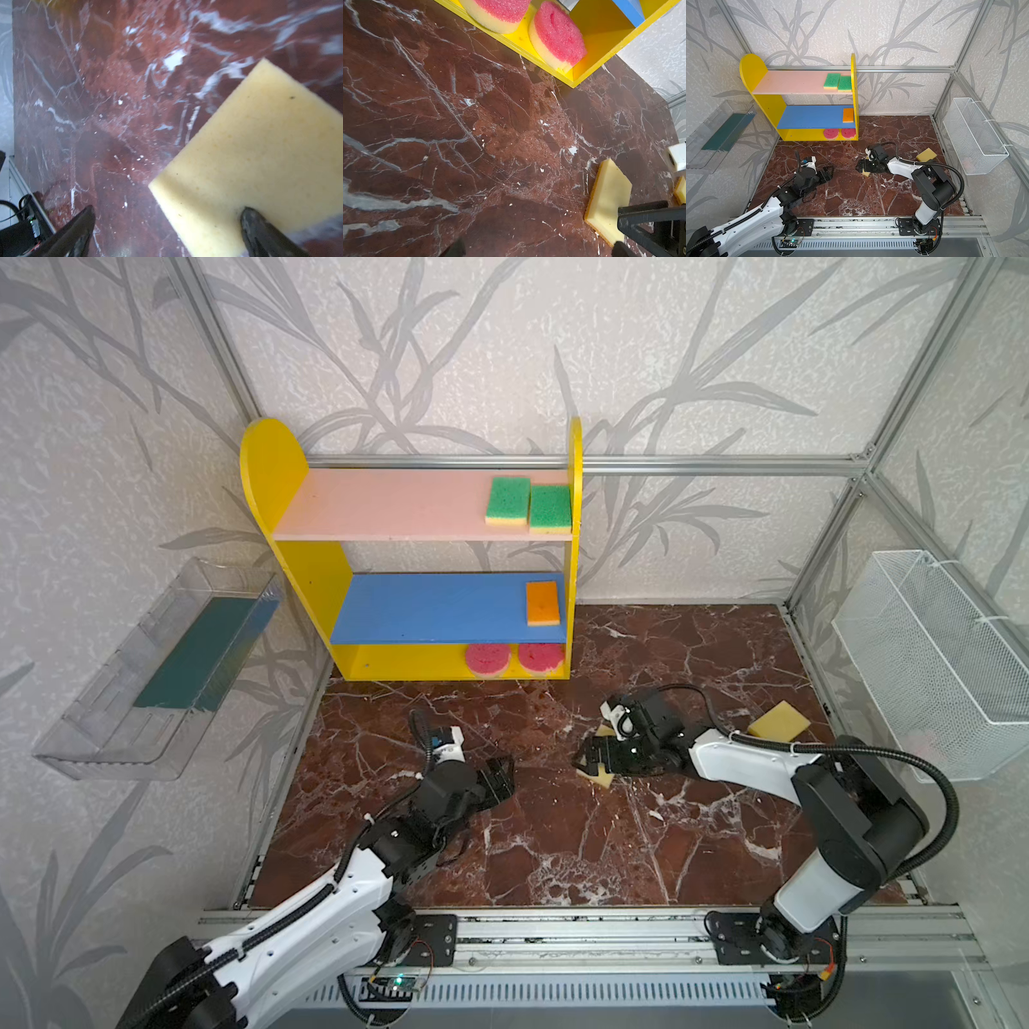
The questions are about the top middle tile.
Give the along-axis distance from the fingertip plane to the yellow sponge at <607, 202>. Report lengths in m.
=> 0.152 meters.
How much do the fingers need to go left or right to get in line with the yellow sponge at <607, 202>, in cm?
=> 11.2 centimeters right.
